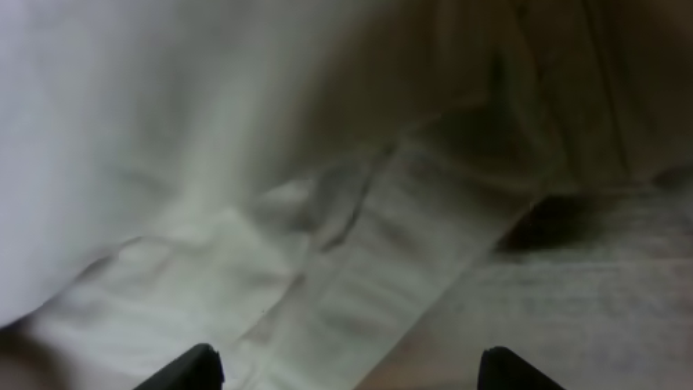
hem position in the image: [367, 248]
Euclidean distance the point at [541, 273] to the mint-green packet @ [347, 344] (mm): Not in the image
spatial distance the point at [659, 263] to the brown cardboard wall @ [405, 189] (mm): No brown cardboard wall in view
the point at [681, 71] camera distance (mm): 86
